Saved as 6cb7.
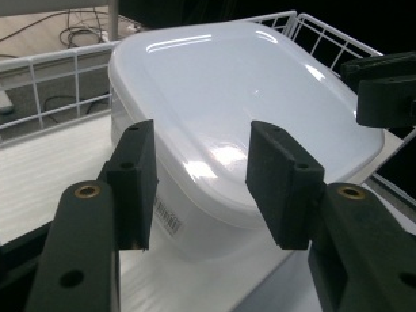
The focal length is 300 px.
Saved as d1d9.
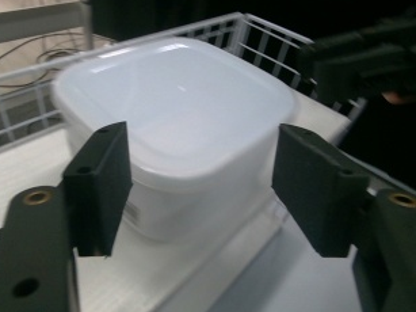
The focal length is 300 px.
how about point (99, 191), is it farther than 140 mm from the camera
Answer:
nope
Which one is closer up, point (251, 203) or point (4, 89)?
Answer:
point (251, 203)
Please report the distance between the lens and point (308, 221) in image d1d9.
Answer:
94 mm
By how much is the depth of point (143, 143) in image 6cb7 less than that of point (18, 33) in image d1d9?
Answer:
1204 mm
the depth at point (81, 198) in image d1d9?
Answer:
76 mm
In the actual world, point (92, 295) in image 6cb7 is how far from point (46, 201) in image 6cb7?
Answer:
364 mm
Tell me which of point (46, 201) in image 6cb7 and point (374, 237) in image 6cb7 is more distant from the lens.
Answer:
point (46, 201) in image 6cb7
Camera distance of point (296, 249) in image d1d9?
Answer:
422 mm
